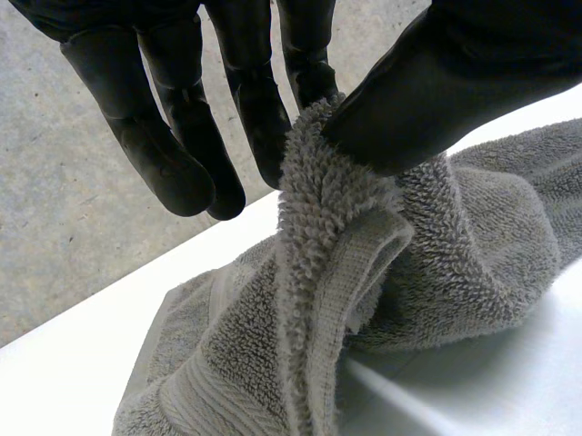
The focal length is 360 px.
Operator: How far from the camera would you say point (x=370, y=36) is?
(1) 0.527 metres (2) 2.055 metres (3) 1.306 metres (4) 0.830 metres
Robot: 4
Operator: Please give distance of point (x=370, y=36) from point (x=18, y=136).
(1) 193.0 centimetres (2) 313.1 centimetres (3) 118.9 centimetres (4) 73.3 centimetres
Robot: 4
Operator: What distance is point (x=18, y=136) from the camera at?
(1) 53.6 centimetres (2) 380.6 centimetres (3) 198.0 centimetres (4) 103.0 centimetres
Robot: 1
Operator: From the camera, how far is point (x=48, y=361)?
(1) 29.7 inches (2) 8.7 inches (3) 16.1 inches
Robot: 3
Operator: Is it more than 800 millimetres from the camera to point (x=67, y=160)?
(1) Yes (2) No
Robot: 2
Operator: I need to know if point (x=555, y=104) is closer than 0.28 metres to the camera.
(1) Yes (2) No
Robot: 2
